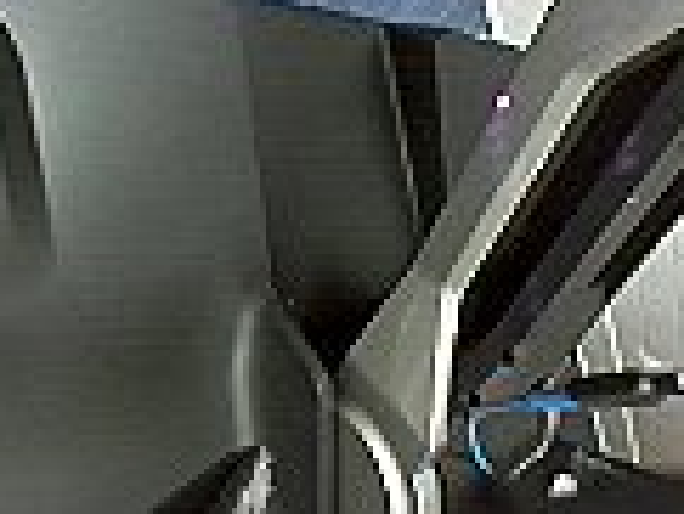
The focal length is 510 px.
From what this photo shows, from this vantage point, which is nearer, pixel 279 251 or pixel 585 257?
pixel 585 257

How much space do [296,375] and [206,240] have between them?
0.314 ft

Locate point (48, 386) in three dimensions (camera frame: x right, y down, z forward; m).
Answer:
(-0.141, 0.062, 0.235)

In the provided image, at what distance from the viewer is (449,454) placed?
0.303m

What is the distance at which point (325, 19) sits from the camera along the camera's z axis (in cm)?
40.3

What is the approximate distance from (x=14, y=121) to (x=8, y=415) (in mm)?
134

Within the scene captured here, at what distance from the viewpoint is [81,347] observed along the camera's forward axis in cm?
24.5

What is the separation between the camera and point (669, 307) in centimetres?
117.8

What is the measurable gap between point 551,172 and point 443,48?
23.3 cm

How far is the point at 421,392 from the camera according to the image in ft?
0.893

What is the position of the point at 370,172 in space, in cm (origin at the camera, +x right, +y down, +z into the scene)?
(2.3, -6.9, 42.1)

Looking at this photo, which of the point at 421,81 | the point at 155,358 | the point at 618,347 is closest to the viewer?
the point at 155,358

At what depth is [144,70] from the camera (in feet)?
0.894

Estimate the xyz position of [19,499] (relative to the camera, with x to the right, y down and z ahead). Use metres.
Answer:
(-0.152, 0.114, 0.228)

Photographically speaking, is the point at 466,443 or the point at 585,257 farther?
the point at 466,443

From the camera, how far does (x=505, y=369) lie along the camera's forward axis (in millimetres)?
260

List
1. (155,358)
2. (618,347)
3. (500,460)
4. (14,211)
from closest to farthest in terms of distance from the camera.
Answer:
1. (14,211)
2. (155,358)
3. (500,460)
4. (618,347)

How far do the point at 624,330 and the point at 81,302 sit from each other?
4.517 feet

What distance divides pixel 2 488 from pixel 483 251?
254 millimetres

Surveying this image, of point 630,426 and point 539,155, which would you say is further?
point 630,426

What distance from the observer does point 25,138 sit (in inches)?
8.92

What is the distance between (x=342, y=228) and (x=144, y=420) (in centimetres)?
20.2

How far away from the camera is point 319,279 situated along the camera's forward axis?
381 millimetres
